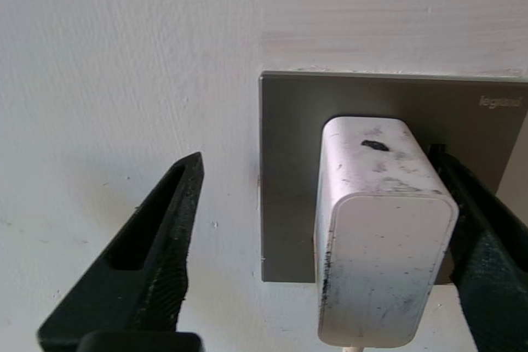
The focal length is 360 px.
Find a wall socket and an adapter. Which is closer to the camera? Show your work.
Wall socket: pixel (289, 141), depth ≈ 12.3 cm
Adapter: pixel (380, 223), depth ≈ 8.6 cm
Comparison: 8.6 < 12.3
Answer: adapter
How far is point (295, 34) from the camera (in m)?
0.115
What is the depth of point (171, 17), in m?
0.114
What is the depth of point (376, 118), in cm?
11.7
